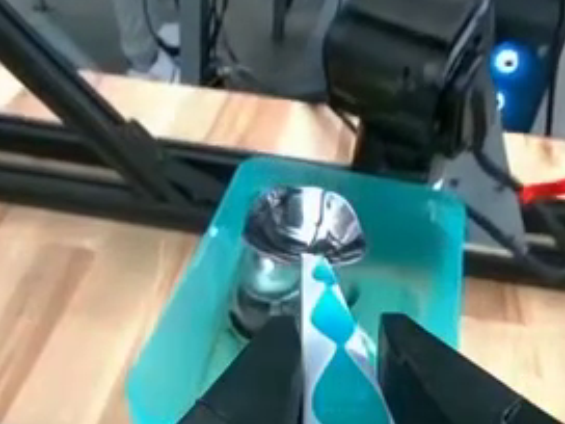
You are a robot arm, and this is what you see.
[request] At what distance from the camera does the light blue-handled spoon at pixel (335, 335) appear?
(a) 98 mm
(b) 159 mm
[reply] (a)
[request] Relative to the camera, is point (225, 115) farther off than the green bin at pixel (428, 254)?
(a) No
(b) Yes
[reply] (b)
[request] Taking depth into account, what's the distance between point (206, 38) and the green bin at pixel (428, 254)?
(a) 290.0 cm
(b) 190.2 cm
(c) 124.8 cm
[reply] (c)
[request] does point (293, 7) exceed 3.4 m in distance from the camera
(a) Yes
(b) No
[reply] (b)
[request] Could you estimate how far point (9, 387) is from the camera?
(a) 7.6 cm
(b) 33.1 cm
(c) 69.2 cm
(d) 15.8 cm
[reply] (b)
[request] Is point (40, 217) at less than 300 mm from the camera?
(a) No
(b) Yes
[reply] (a)
